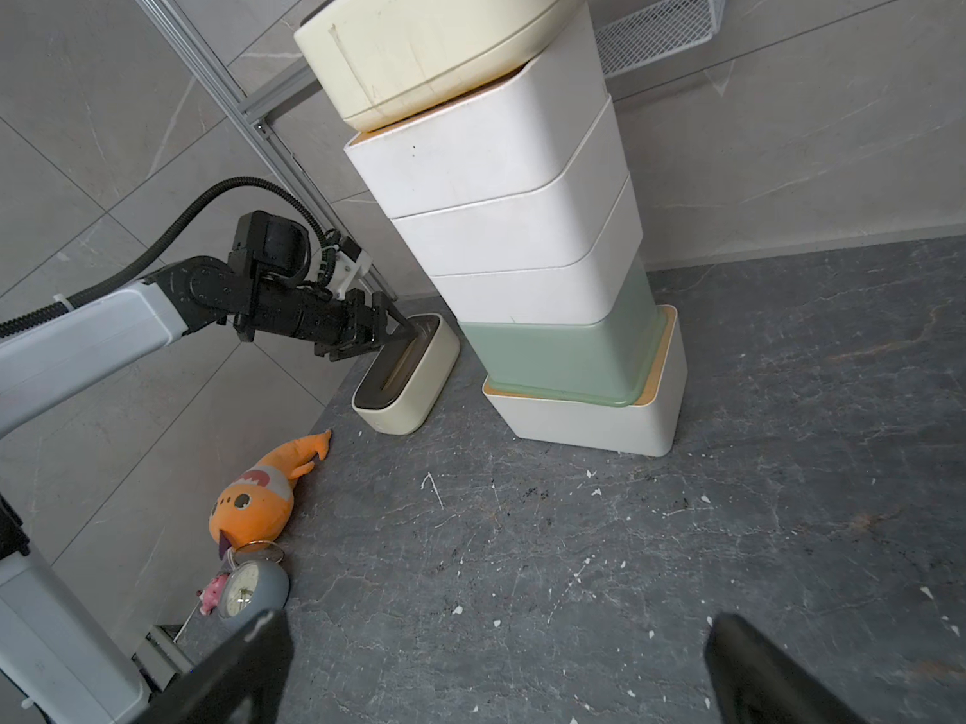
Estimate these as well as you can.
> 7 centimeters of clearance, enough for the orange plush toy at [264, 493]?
No.
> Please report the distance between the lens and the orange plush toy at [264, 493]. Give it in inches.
I'd estimate 25.6 inches.
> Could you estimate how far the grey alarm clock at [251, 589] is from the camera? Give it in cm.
57.2 centimeters or so.
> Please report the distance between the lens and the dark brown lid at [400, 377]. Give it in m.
I'd say 0.668 meters.
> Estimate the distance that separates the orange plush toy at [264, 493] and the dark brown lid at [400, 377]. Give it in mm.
Best guess: 259 millimeters.
